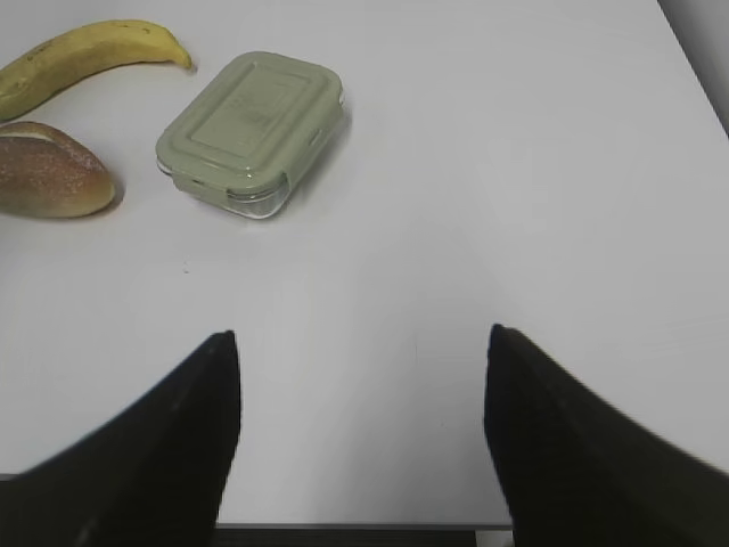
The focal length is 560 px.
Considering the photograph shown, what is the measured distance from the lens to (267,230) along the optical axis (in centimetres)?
43.2

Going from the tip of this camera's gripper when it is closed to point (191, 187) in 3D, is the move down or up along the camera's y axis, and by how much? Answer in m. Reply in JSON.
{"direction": "up", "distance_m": 0.072}

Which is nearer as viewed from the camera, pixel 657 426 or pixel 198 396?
pixel 198 396

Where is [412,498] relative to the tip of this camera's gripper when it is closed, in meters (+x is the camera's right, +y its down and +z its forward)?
(0.027, 0.115, 0.199)

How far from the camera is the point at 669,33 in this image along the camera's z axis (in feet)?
1.82

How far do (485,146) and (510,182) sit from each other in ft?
0.14

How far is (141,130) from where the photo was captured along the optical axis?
0.50 metres

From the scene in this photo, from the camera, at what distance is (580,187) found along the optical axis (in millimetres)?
446

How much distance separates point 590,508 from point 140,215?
42.9 cm

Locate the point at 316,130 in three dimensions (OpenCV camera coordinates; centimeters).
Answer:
(-3.8, -9.2, 42.1)

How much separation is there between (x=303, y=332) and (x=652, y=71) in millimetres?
406

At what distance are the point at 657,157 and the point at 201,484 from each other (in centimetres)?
46.7

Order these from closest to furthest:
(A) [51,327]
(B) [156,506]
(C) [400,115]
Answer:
(B) [156,506] → (A) [51,327] → (C) [400,115]

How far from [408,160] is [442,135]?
1.65 inches

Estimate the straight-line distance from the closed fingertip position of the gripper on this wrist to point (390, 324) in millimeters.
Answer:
264

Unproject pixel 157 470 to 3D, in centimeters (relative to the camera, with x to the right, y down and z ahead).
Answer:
(-2.8, 2.9, 7.6)

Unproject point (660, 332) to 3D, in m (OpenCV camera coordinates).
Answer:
(0.194, 0.053, 0.373)

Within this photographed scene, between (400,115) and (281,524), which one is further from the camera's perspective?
(400,115)

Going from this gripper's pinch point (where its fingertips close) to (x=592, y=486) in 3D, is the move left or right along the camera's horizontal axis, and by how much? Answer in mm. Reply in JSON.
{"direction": "right", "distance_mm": 30}

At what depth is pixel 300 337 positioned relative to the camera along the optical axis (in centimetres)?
38.0

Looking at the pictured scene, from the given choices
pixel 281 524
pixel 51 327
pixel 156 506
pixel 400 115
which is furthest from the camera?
pixel 400 115

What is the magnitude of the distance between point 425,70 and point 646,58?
20.9cm

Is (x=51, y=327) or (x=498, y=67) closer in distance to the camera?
(x=51, y=327)

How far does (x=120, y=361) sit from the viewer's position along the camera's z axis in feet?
1.23

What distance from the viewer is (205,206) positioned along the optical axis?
44.7cm

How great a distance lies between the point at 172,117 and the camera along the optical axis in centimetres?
50.8

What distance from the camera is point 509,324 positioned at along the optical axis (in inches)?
14.96
